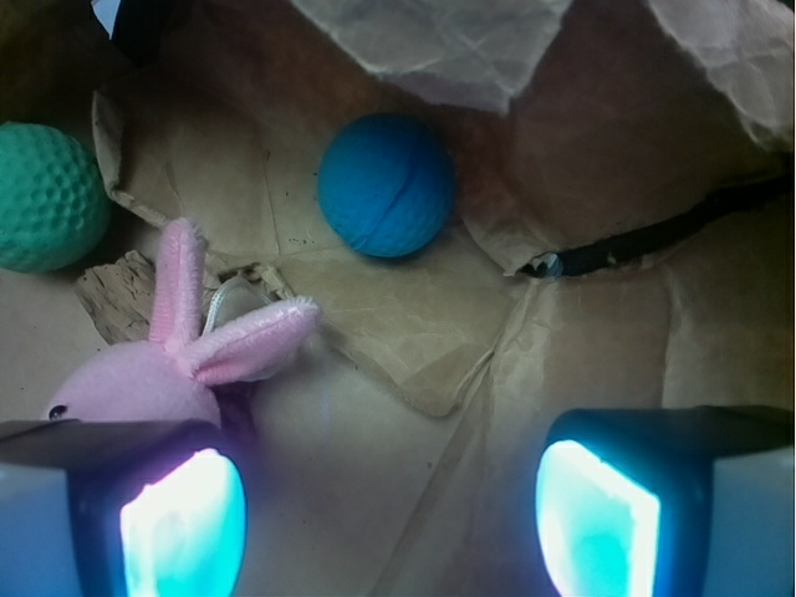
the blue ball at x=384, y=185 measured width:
3.9 cm.
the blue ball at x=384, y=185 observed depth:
10.9 cm.
